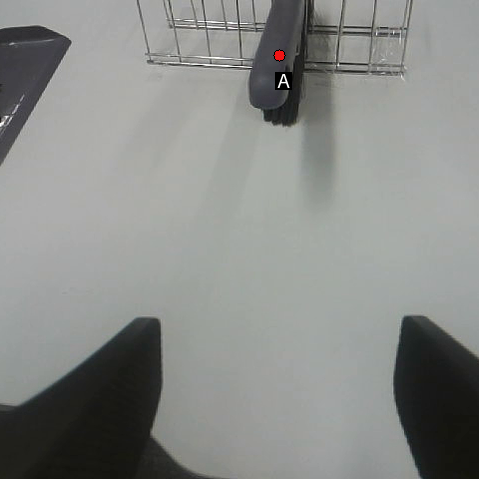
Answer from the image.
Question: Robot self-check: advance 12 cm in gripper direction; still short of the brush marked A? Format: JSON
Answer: {"result": true}

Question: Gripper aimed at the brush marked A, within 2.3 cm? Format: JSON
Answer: {"result": false}

